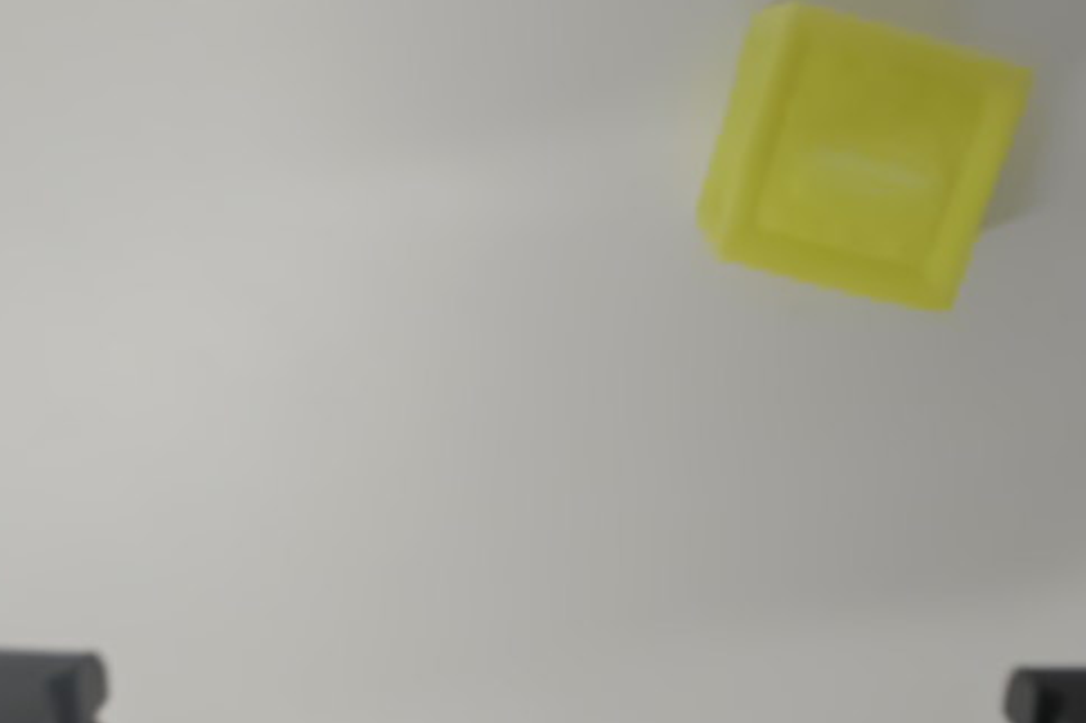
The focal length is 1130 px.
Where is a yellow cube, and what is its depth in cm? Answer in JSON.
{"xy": [864, 144], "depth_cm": 24.2}
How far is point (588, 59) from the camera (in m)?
0.29
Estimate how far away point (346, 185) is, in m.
0.30
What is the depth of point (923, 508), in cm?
32.3
